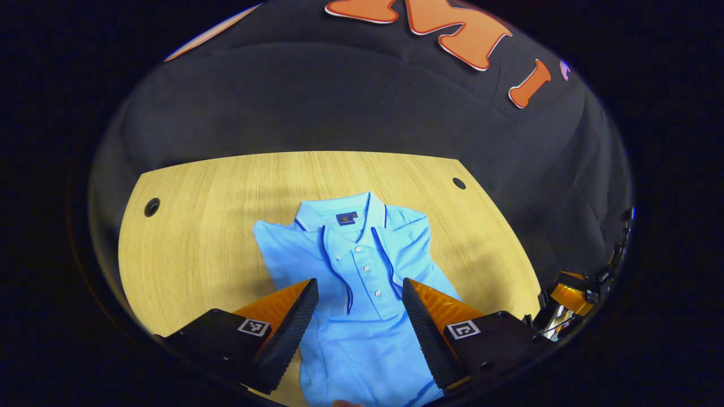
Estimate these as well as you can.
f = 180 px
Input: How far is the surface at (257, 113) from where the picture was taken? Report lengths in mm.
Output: 273 mm
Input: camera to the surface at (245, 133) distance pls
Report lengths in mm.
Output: 307 mm
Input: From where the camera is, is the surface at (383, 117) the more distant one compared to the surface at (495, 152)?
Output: No
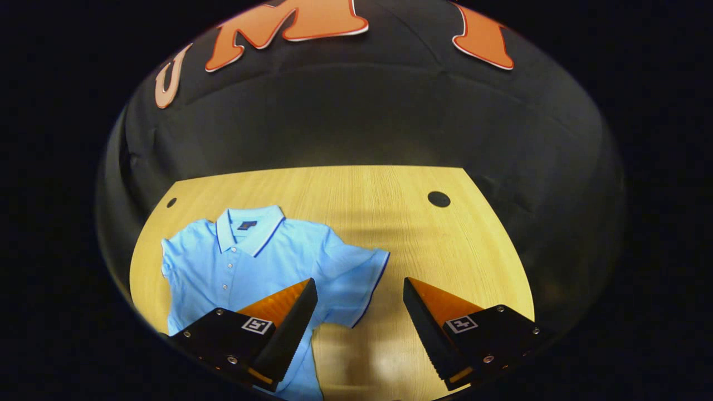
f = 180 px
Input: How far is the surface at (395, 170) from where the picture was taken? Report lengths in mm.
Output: 448 mm
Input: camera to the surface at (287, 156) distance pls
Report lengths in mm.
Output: 427 mm
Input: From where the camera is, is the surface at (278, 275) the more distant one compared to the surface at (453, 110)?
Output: No
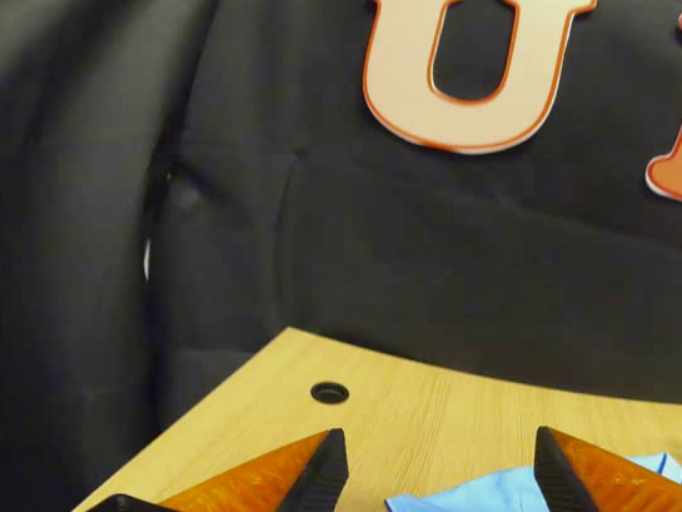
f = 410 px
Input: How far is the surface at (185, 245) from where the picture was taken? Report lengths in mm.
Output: 652 mm
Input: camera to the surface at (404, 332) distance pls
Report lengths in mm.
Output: 656 mm
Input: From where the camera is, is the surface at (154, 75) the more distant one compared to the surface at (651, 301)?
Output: Yes
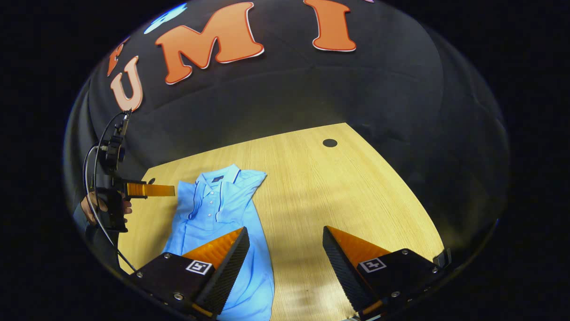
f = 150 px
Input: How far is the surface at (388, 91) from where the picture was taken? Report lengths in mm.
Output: 463 mm
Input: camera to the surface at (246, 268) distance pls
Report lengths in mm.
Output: 219 mm
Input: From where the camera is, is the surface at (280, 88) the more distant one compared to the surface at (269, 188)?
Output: Yes
